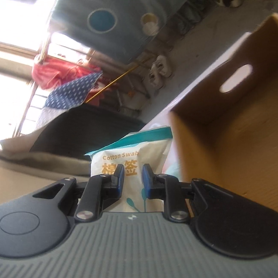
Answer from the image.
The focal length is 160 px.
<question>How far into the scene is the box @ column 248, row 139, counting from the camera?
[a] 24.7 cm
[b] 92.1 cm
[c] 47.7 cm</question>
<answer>[a]</answer>
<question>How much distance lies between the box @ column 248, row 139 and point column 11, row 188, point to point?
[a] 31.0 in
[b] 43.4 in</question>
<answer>[a]</answer>
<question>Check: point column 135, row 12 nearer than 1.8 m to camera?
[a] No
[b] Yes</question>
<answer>[b]</answer>
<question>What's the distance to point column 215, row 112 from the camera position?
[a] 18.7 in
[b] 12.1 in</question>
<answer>[b]</answer>
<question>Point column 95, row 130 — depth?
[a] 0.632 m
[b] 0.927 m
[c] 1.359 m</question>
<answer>[b]</answer>
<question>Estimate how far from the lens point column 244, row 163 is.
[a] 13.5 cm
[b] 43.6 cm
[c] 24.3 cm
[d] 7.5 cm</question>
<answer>[c]</answer>
